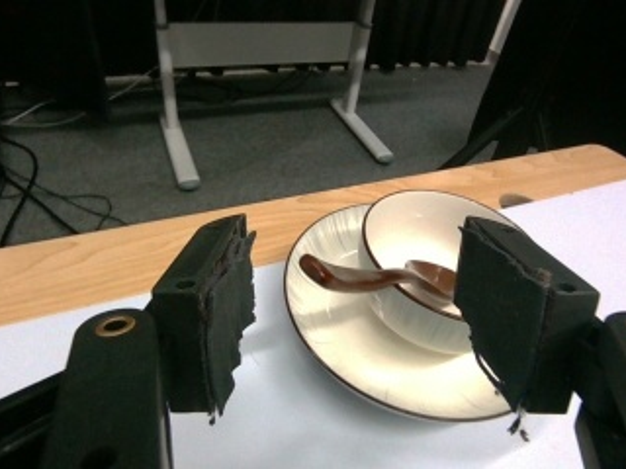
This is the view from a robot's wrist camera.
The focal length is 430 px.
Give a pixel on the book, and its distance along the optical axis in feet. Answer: I can't see the book here.
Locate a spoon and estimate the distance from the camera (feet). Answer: [360, 282], 0.6 ft
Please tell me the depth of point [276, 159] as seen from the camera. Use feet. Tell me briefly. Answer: 5.2 ft or so.
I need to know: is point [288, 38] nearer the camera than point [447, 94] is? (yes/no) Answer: yes
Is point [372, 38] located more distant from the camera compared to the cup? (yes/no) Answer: yes
